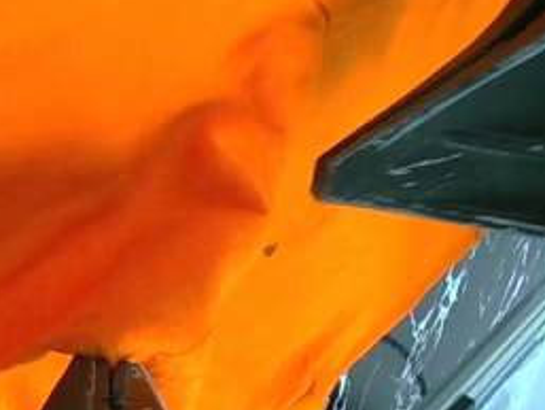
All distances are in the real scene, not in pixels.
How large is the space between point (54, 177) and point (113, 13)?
1.57 inches

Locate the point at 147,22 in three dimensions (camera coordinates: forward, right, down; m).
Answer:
(0.199, -0.030, -0.044)

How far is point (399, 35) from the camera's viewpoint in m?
0.32

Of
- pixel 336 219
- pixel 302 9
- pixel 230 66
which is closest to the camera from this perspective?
pixel 230 66

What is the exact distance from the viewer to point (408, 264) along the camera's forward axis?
1.473 feet

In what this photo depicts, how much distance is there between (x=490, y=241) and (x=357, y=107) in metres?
0.29

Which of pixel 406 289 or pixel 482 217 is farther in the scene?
pixel 406 289

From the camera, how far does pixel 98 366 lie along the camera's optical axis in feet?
0.44

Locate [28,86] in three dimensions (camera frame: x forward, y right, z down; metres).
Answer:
(0.174, -0.052, -0.026)

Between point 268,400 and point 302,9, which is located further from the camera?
point 268,400

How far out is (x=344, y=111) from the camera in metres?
0.31

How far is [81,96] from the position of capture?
0.19m

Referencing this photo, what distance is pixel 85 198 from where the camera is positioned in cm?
20.0

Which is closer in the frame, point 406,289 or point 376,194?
point 376,194

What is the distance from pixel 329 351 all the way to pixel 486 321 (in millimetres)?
286

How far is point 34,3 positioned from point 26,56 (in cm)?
1.2

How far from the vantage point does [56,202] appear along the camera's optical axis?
0.19 metres

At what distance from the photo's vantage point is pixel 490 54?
25.1 cm

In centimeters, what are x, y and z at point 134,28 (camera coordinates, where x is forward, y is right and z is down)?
(19.6, -3.3, -4.2)

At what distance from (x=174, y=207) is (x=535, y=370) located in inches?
30.08

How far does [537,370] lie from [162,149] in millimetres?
773

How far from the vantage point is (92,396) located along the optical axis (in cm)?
11.6

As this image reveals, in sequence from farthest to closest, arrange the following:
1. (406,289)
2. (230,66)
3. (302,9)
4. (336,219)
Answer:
(406,289), (336,219), (302,9), (230,66)
